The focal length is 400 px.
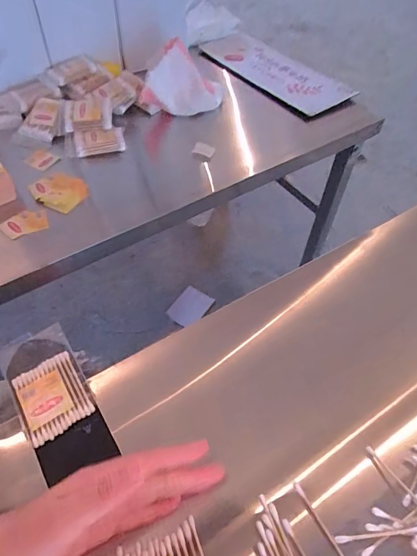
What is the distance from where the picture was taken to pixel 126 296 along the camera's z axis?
3.573ft

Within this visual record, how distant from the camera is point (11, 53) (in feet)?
3.384

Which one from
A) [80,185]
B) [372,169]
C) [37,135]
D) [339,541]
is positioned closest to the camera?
[339,541]

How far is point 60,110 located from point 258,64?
43.3 cm

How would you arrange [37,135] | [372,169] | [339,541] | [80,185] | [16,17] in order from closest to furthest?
[339,541], [80,185], [37,135], [16,17], [372,169]

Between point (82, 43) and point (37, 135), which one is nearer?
point (37, 135)

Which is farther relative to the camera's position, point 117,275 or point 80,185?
point 117,275

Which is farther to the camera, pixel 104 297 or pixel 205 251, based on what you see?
pixel 205 251

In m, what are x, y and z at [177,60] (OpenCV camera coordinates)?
(-0.051, -0.355, 0.657)

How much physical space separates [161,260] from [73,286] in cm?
27.5

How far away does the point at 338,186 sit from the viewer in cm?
84.2

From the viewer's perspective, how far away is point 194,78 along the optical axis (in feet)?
2.269

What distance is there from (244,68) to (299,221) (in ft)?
2.203

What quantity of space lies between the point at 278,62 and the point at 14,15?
0.598m

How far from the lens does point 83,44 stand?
115.1 centimetres

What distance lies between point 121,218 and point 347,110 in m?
0.478

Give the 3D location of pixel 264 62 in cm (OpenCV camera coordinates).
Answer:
(11.9, -45.6, 85.3)

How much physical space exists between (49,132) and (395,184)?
4.077 ft

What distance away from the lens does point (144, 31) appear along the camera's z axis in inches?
44.89

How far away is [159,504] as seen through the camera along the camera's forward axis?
309 millimetres

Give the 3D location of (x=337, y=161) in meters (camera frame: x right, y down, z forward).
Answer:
(0.258, -0.233, 0.806)

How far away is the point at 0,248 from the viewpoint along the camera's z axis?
19.87 inches

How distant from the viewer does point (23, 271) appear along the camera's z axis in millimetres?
484
